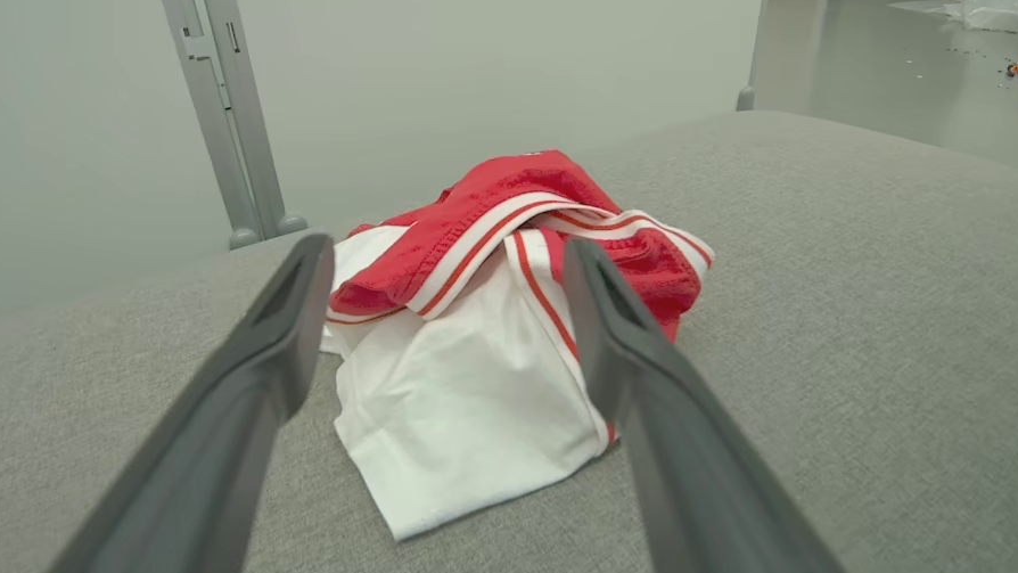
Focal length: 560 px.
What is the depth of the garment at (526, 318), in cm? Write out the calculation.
Actual size ≈ 18.1 cm
Edge pixels: (339, 416), (691, 233)
Apparent size = √((691 - 339)² + (416 - 233)²) = 397 px
Depth = focal length · actual size / apparent size = 560 · 18.1 / 397 = 25.5 cm
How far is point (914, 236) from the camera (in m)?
0.366
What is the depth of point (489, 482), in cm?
22.1
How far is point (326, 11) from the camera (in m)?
0.706
